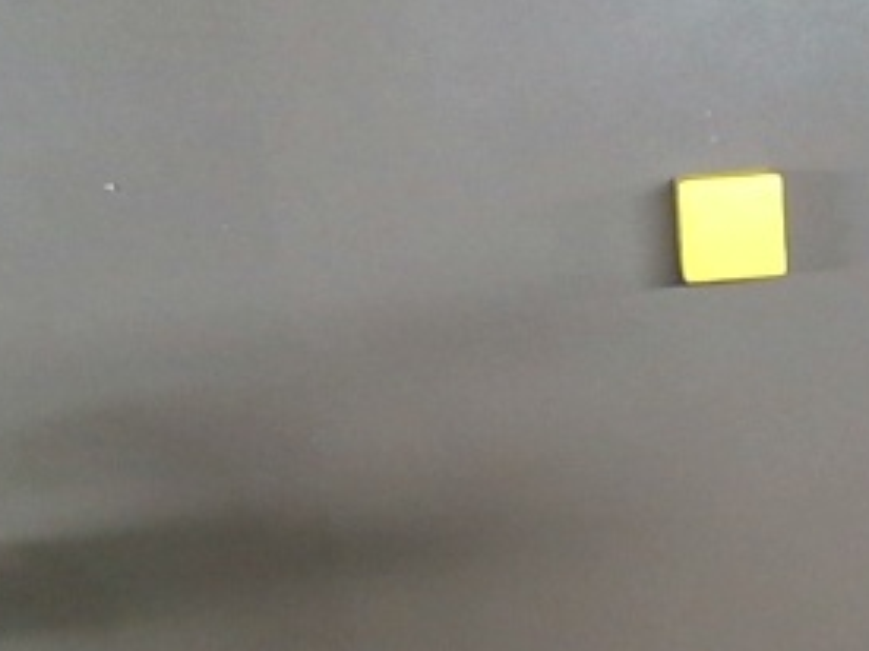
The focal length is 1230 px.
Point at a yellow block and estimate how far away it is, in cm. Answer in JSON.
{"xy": [731, 213], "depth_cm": 60.1}
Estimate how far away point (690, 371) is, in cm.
66.0
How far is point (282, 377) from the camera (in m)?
0.663
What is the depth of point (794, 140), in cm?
63.7
